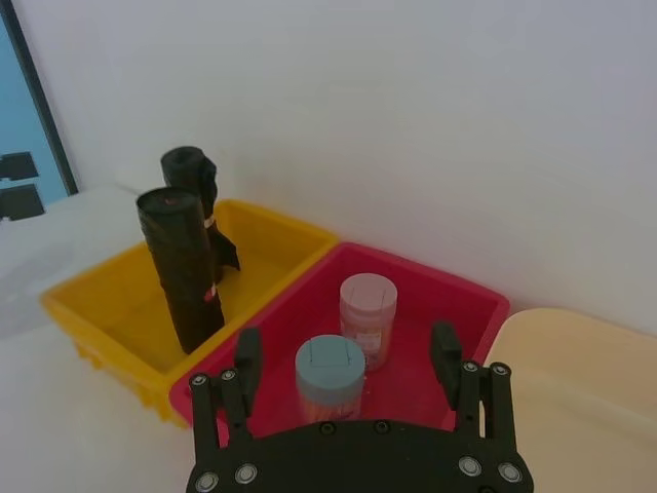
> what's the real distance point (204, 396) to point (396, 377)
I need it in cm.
26.1 centimeters
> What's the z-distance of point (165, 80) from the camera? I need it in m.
0.520 meters
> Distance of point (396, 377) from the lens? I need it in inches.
14.6 inches
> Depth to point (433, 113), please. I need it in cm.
34.2 centimeters
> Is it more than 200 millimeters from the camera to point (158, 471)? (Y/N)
Y
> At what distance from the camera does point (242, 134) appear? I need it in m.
0.483 meters
